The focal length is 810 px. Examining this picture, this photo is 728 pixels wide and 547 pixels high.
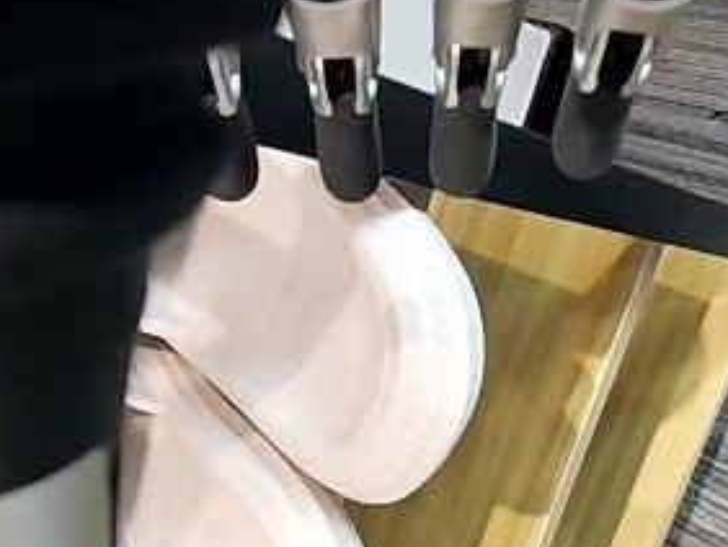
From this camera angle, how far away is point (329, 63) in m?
0.151

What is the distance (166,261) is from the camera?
32.8 cm

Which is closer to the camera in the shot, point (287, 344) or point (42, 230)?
point (42, 230)

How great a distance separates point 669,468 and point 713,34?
34.5 centimetres

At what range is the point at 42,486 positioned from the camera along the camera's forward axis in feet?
0.196

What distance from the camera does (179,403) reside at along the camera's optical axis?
0.969ft

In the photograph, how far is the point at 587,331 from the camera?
0.408 metres

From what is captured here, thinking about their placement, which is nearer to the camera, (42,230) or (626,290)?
(42,230)

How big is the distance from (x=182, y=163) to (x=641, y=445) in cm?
59.1

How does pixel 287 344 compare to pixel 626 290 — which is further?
pixel 626 290

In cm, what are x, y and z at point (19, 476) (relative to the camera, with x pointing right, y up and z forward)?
(-2.6, -1.5, 5.8)

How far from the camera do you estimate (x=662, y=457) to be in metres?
0.595

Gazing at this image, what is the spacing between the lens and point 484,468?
429 millimetres

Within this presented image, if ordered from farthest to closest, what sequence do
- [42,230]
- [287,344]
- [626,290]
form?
1. [626,290]
2. [287,344]
3. [42,230]

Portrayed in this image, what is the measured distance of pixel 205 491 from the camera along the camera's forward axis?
283 millimetres

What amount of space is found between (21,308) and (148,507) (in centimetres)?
28.2

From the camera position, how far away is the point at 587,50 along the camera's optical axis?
155mm

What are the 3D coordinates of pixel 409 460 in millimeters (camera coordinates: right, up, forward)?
(14, -57, 244)

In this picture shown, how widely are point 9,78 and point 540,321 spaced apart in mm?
392

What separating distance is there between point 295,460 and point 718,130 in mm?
540

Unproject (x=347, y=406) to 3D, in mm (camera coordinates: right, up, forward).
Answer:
(-5, -43, 256)

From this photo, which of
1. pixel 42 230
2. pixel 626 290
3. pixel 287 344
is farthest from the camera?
pixel 626 290

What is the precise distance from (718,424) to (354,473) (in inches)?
19.55
